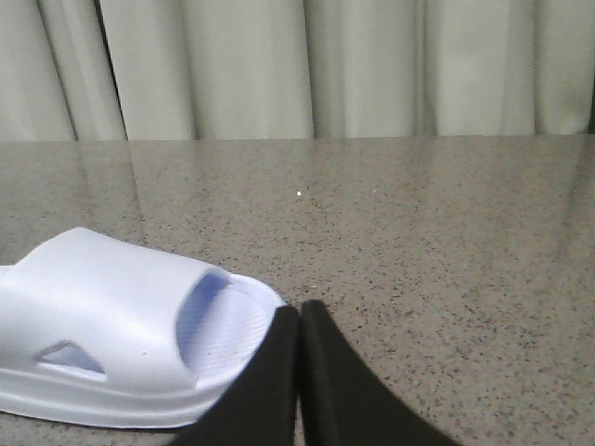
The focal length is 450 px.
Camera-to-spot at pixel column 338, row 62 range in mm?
around 591 mm
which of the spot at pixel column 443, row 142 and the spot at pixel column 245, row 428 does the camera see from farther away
the spot at pixel column 443, row 142
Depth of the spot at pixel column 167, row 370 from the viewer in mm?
around 190 mm
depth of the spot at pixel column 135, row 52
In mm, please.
around 591 mm
